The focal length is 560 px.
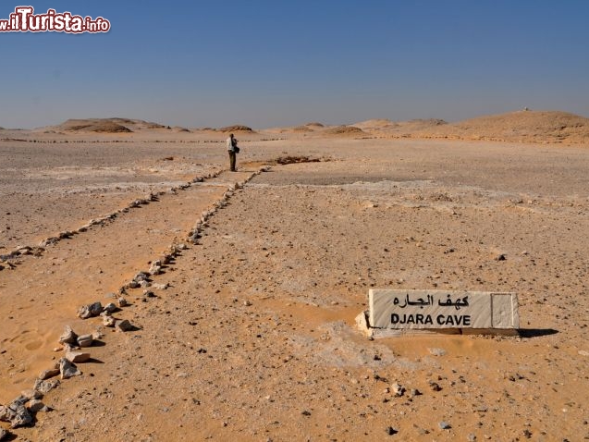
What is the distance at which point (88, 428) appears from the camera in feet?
11.5

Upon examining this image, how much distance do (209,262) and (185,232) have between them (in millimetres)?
2183

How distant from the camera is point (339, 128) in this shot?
57.6 metres

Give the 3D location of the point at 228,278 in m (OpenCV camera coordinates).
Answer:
(-0.75, 0.66, 6.44)

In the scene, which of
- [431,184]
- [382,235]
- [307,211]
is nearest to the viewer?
[382,235]

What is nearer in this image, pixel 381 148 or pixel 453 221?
pixel 453 221

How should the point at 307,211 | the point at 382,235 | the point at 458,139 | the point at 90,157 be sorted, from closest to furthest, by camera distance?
the point at 382,235 < the point at 307,211 < the point at 90,157 < the point at 458,139

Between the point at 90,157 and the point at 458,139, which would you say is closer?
the point at 90,157

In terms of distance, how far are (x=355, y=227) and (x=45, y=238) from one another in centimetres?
496

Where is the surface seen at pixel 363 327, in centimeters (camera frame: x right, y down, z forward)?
(62, 95, 496)

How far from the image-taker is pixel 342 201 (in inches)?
480

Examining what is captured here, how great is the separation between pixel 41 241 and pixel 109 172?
11.9m

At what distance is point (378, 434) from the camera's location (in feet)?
11.4

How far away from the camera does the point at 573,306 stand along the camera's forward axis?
5.53 metres

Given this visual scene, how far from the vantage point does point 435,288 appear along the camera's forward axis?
6087 millimetres

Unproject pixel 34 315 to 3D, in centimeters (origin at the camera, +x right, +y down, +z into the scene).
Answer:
(-252, 92, 546)

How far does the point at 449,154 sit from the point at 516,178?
9463 mm

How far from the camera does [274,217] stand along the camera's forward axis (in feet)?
33.5

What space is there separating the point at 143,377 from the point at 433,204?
8.66m

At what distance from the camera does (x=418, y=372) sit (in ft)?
13.8

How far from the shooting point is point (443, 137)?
40.7 metres

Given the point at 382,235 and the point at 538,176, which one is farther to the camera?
the point at 538,176

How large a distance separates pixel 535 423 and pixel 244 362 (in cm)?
211
